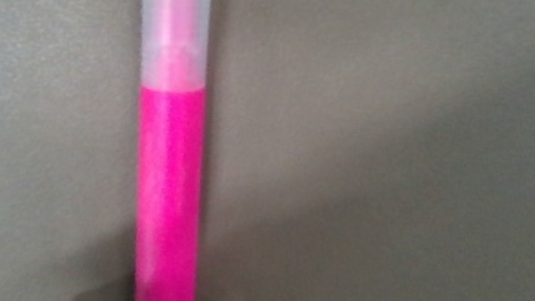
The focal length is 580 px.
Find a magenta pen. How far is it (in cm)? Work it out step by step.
Pixel: (169, 235)
Edge pixels: (138, 178), (202, 180)
Size in the image = √((202 - 138)² + (180 - 178)²) = 64 px
True size ≈ 1.5 cm
Depth = focal length × true size / size in the image = 580 × 1.5 / 64 = 13.6 cm
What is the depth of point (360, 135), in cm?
13.8
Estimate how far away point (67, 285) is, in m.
0.16
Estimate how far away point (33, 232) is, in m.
0.16
